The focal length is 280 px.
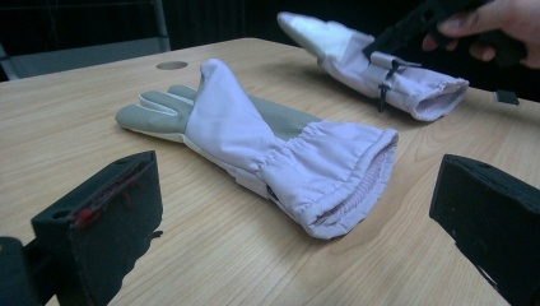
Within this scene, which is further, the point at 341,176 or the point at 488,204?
the point at 341,176

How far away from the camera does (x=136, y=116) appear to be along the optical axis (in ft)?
0.827

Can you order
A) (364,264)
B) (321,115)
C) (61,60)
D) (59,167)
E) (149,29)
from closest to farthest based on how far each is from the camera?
1. (364,264)
2. (59,167)
3. (321,115)
4. (61,60)
5. (149,29)

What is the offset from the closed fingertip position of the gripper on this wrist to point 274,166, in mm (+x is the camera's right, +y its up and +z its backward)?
(-7, -1, -57)

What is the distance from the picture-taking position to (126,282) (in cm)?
13.8

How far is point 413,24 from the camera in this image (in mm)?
278

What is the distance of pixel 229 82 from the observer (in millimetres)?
235

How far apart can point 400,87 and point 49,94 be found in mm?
412

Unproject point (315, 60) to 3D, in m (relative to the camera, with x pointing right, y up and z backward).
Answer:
(0.079, 0.164, -0.488)

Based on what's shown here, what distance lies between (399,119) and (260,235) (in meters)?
0.213

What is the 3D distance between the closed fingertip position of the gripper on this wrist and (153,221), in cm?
5.5

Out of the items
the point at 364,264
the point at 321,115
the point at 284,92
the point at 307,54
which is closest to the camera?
the point at 364,264

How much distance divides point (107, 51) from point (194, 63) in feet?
2.280

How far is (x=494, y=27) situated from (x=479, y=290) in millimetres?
247

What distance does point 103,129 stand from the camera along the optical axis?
269 mm

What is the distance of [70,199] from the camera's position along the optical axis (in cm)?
6.0

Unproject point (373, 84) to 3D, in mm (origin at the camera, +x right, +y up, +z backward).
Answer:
(116, 77, -308)

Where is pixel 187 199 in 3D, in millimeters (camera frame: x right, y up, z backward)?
(-57, -32, -190)

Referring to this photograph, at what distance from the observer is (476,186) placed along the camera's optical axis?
0.073m

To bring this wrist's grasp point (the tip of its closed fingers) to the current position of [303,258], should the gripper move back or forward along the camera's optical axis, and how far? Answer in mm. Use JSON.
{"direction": "forward", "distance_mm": 39}

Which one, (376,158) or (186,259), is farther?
(376,158)

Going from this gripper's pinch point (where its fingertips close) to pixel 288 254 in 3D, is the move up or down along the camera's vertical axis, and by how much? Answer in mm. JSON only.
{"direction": "down", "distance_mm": 49}

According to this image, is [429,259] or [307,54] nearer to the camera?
[429,259]

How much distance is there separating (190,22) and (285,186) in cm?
111.9

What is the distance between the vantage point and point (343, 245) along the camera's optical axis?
0.159m

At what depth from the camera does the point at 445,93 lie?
290 millimetres

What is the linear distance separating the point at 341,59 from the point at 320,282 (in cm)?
27.4
